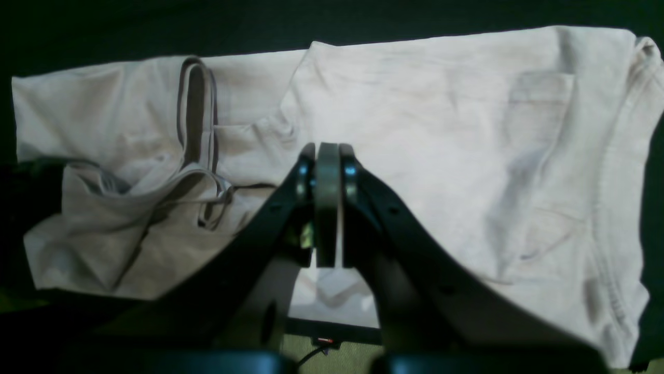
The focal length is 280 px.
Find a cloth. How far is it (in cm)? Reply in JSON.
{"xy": [499, 122], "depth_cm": 17.8}
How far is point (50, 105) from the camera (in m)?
0.242
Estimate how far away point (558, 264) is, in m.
0.179
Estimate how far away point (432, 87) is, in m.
0.185
